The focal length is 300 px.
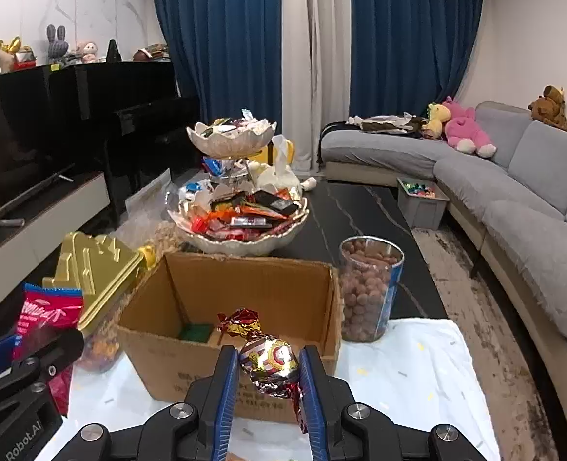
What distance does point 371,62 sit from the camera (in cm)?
222.3

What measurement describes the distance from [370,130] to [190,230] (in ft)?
5.76

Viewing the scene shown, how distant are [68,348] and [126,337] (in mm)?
164

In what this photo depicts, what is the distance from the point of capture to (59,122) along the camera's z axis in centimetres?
138.4

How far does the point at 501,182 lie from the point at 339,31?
178.5 cm

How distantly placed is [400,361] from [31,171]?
6.187 feet

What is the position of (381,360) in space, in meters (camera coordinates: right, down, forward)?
(0.149, 0.189, 0.404)

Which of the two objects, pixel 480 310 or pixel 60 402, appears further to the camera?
pixel 480 310

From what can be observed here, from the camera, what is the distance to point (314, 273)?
1.218 feet

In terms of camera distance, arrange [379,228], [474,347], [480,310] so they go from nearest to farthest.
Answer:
[379,228] → [474,347] → [480,310]

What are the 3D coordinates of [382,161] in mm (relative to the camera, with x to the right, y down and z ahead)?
(621, -445, 1797)

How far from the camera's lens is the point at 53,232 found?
45.31 inches

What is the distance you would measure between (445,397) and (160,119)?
216.1 centimetres

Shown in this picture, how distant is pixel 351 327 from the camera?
1.417 ft

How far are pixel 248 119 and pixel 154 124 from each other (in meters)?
1.43

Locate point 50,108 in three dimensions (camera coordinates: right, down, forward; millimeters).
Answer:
(-1362, -802, 1301)

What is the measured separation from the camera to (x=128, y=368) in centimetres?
37.8

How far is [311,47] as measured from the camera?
86.97 inches

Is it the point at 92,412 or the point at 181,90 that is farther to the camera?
the point at 181,90

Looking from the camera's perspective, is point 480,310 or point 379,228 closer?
point 379,228

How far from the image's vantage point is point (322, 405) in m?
0.07

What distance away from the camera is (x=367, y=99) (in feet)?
7.85

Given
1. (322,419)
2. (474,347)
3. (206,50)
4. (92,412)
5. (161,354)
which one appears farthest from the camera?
(206,50)
